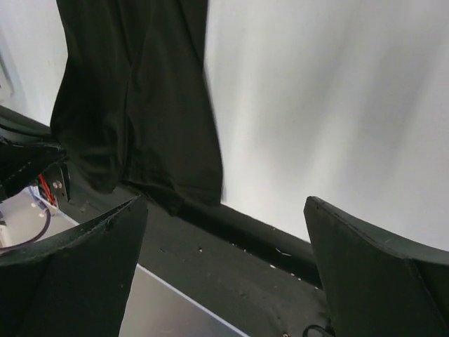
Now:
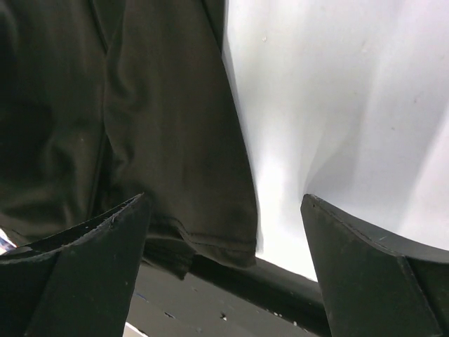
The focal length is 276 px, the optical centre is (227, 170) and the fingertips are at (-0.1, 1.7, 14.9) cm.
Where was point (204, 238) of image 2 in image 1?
[187, 188]
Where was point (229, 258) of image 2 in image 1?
[202, 201]
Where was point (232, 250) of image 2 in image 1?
[204, 196]
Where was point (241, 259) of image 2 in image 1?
[210, 201]
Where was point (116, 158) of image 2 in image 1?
[134, 133]
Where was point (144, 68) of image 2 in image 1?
[154, 77]
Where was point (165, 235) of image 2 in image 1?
[163, 185]
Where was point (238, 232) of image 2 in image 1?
[209, 183]
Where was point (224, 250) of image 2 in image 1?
[199, 195]
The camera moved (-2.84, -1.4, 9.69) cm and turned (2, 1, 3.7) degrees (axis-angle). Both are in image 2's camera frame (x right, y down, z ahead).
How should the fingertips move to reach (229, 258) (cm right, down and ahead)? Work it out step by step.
Match in image 1: (202, 201)
Lens distortion: small
Without the rotation = (202, 201) rotated by (-2, -1, -3.7) degrees = (199, 213)
Parallax in y = 213 - 258 = -45 px
Pixels from centre = 213 - 170 = 43 px
Depth = (focal length × move down - pixels from centre × move ahead) / parallax = (276 × (-1.4) - 43 × 9.69) / (-45) = (-386.4 - 416.67) / (-45) = -803.07 / (-45) = 17.8 cm
Right of the camera = (x - centre x) × depth / focal length = (229 - 227) × 17.8 / 276 = 0.1 cm
Down from the camera = (y - centre y) × depth / focal length = (258 - 170) × 17.8 / 276 = 5.7 cm
Offset = (right, down, depth) - fingertips = (0.1, 5.7, 17.8) - (-0.1, 1.7, 14.9) = (0.2, 4.0, 2.9) cm
Between the fingers? no
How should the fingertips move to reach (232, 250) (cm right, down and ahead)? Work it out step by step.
Match in image 1: (204, 196)
Lens distortion: small
Without the rotation = (204, 196) rotated by (-2, -1, -3.7) degrees = (201, 207)
Parallax in y = 207 - 250 = -43 px
Pixels from centre = 207 - 170 = 37 px
Depth = (focal length × move down - pixels from centre × move ahead) / parallax = (276 × (-1.4) - 37 × 9.69) / (-43) = (-386.4 - 358.53) / (-43) = -744.93 / (-43) = 17.3 cm
Right of the camera = (x - centre x) × depth / focal length = (232 - 227) × 17.3 / 276 = 0.3 cm
Down from the camera = (y - centre y) × depth / focal length = (250 - 170) × 17.3 / 276 = 5.0 cm
Offset = (right, down, depth) - fingertips = (0.3, 5.0, 17.3) - (-0.1, 1.7, 14.9) = (0.4, 3.3, 2.4) cm
Between the fingers? no
